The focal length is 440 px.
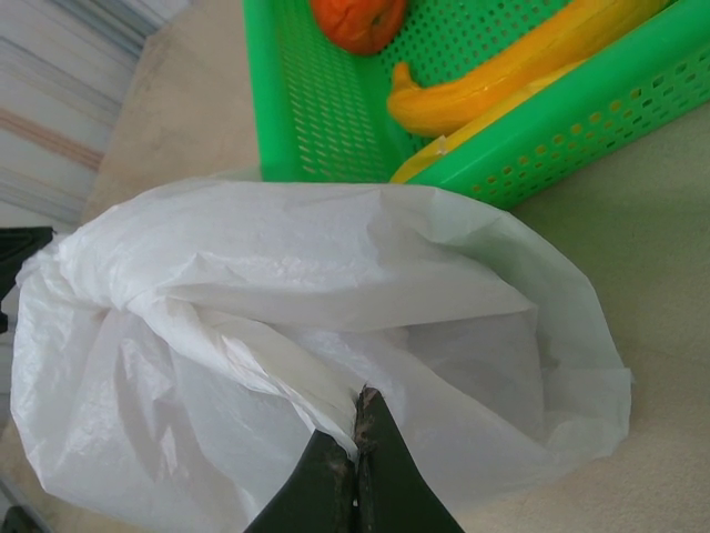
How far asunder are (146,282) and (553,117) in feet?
0.458

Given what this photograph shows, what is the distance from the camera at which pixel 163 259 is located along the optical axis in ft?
0.469

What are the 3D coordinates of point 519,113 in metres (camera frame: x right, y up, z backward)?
(0.054, 0.049, -0.142)

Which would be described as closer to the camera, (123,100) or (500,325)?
(500,325)

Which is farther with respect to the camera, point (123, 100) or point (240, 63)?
point (123, 100)

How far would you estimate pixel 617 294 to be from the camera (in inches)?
7.63

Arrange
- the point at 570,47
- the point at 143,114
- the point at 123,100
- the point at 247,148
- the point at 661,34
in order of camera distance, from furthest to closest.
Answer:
the point at 123,100 > the point at 143,114 > the point at 247,148 > the point at 570,47 > the point at 661,34

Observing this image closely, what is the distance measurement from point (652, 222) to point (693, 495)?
0.109 meters

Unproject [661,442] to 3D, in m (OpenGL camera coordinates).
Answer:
(0.121, -0.070, -0.169)

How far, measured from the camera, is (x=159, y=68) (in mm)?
676

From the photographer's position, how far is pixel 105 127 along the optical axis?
78.3 cm

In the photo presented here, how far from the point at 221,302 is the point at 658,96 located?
0.570ft

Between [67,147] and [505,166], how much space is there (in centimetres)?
81.2

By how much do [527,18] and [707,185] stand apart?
0.145 metres

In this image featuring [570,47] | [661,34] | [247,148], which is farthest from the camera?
[247,148]

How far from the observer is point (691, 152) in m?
0.193

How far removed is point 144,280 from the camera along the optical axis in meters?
0.142

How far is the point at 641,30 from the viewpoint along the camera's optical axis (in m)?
0.125

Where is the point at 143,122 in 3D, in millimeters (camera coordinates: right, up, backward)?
(-309, 209, -643)

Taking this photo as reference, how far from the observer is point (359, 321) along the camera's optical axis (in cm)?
12.9

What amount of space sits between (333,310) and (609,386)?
122 millimetres

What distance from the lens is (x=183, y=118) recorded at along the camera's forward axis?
1.817ft

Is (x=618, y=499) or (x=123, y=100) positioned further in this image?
(x=123, y=100)
